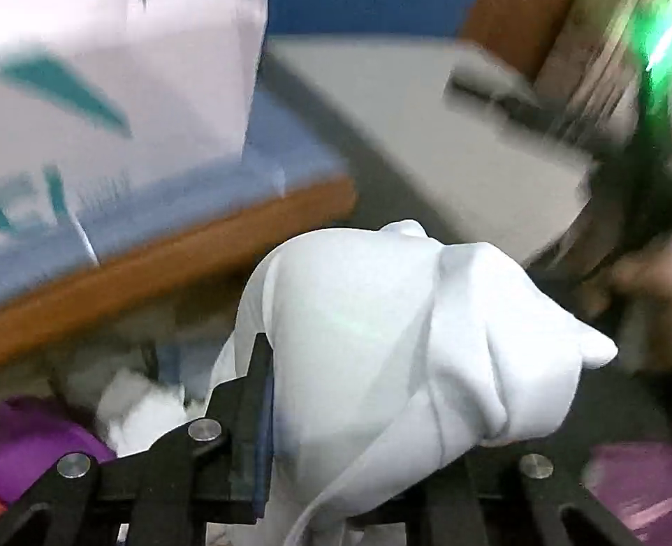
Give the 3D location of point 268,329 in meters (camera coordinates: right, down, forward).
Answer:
(-0.017, 0.015, 0.110)

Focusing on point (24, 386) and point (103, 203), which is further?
point (24, 386)

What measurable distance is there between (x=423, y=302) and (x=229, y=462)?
0.160 feet

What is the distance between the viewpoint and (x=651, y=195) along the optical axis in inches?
6.87

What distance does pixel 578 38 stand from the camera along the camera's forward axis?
116.0 cm

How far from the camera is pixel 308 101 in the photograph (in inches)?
17.98

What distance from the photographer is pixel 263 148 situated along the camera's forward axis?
11.02 inches

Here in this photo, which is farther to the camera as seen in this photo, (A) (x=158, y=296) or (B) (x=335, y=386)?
(A) (x=158, y=296)

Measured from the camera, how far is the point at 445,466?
6.9 centimetres

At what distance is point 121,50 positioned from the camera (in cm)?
14.4

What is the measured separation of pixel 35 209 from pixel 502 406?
208 mm

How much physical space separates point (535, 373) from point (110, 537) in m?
0.083

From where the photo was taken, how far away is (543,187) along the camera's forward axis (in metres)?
0.438

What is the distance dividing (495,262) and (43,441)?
31.8 centimetres

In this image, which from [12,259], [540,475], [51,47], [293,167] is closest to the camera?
[540,475]

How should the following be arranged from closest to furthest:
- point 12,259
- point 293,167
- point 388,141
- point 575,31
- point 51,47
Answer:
1. point 51,47
2. point 12,259
3. point 293,167
4. point 388,141
5. point 575,31

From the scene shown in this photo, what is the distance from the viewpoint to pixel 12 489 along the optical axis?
214 mm

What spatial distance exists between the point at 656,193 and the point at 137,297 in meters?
0.270

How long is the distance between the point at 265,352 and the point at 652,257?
0.221 meters

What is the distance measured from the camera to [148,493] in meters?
0.062

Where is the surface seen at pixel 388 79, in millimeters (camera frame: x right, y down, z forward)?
(66, -235, 487)

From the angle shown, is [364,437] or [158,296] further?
[158,296]

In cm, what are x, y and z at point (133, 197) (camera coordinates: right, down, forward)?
(-11.0, -4.0, 21.5)
